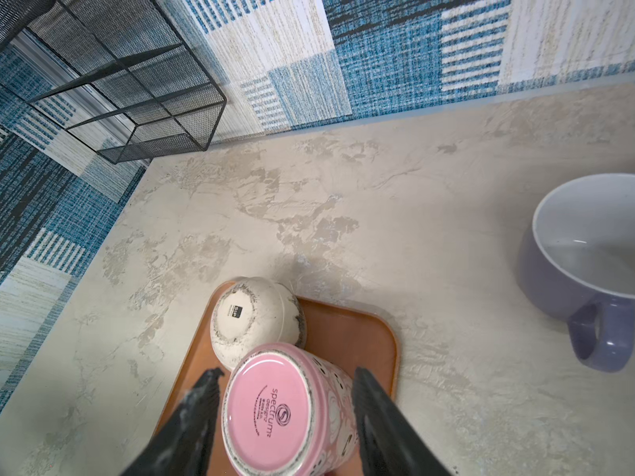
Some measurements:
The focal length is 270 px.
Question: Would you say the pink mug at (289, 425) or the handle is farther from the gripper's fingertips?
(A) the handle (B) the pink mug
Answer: (A) the handle

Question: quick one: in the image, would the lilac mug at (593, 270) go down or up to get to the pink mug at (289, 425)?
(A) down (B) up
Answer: (A) down

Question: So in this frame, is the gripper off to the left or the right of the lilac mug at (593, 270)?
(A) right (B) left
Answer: (B) left

